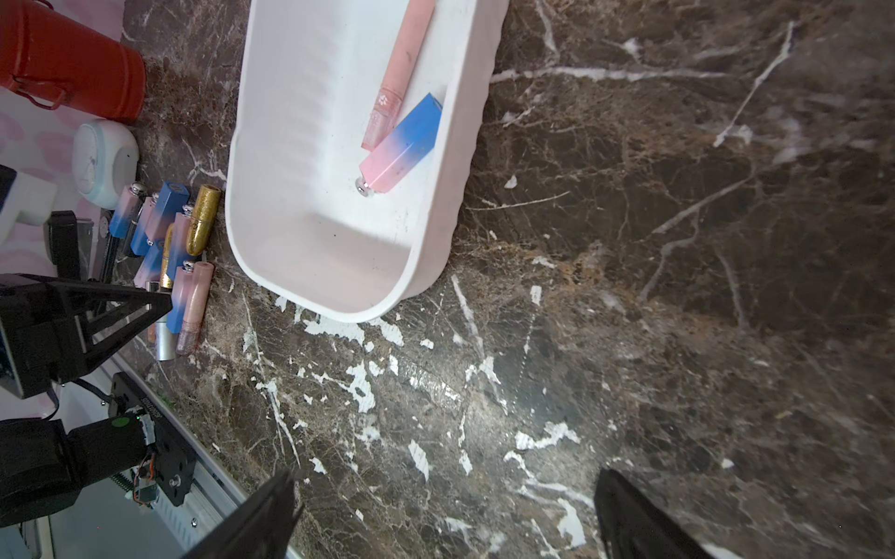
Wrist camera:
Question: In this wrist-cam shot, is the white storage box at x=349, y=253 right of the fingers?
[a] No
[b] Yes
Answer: a

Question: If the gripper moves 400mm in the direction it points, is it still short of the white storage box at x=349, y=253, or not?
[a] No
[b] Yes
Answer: a

